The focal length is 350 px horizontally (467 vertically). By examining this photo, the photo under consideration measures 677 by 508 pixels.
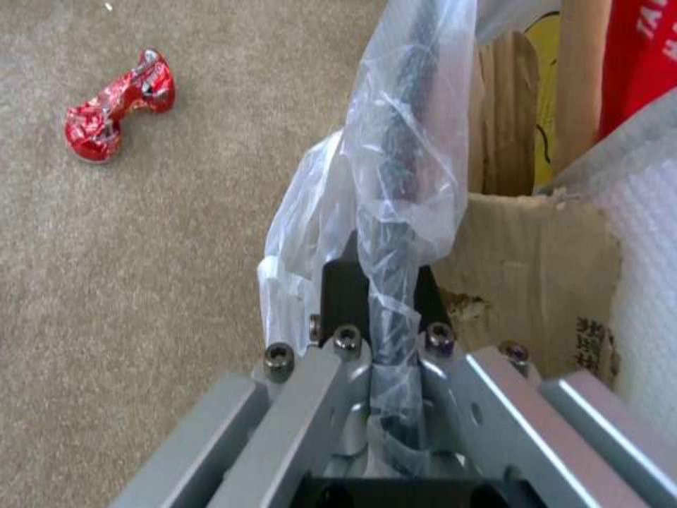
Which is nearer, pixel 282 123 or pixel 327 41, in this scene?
pixel 282 123

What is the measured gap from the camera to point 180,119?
430 millimetres

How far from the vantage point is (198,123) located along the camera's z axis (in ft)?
1.42

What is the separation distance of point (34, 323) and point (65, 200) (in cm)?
10.4

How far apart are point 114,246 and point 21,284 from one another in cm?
8.7

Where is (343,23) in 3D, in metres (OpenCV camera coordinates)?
(0.008, -0.269, 0.534)

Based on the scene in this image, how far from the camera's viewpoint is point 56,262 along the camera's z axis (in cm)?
35.6

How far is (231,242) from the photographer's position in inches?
15.54

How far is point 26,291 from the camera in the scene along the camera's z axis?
1.125 ft

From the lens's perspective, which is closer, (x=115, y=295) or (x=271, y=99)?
(x=115, y=295)

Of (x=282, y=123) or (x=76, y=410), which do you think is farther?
(x=282, y=123)

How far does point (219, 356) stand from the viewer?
356 millimetres

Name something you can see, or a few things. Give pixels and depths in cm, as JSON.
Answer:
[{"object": "red wrapper", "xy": [116, 105], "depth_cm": 38.1}]

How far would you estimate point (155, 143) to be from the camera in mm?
415

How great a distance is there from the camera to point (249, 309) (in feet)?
1.23

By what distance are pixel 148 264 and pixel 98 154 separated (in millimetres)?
111

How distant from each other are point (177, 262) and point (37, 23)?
315 mm

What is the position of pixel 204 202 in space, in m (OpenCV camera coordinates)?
(-0.158, -0.046, 0.404)
